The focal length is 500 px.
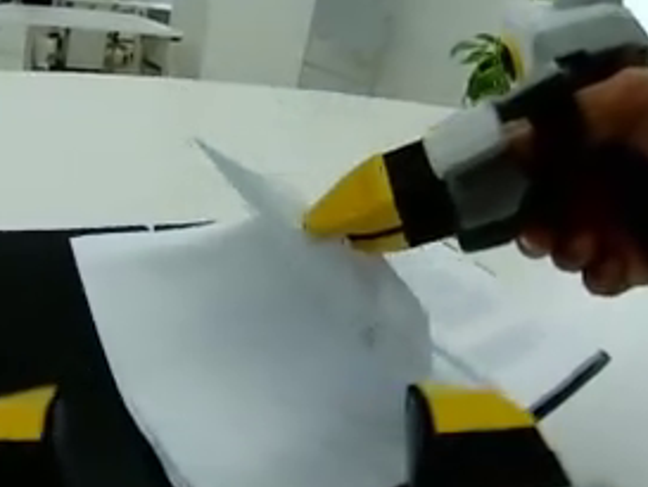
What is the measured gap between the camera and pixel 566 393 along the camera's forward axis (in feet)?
1.127

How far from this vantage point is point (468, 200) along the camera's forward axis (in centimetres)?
20.2

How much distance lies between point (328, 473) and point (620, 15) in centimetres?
26.2

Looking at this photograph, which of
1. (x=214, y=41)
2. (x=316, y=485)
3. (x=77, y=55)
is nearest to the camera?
(x=316, y=485)

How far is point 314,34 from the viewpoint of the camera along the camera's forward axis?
370.0 cm

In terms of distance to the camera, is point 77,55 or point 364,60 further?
point 77,55

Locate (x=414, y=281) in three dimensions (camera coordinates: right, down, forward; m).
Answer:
(0.080, 0.034, 0.436)

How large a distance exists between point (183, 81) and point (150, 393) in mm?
961

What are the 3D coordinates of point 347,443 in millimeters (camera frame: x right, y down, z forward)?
(16, 109, 259)

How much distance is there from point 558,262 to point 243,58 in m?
2.962

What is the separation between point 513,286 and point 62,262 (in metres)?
0.418

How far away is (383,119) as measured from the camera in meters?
1.145

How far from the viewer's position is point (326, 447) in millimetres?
254

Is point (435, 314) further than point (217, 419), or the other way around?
point (435, 314)

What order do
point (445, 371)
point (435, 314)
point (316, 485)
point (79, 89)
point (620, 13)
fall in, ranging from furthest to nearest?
1. point (79, 89)
2. point (435, 314)
3. point (445, 371)
4. point (316, 485)
5. point (620, 13)

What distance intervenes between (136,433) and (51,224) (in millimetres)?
238

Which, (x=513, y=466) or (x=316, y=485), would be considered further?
(x=316, y=485)

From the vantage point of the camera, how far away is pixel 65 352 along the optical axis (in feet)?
0.868

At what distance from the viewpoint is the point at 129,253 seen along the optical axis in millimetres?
379

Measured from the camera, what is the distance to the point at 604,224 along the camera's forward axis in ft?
0.669

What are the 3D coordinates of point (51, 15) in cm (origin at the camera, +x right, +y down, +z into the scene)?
(-145.6, -121.3, 219.4)

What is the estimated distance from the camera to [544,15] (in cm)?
20.7

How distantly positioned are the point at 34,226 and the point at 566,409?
1.482 feet
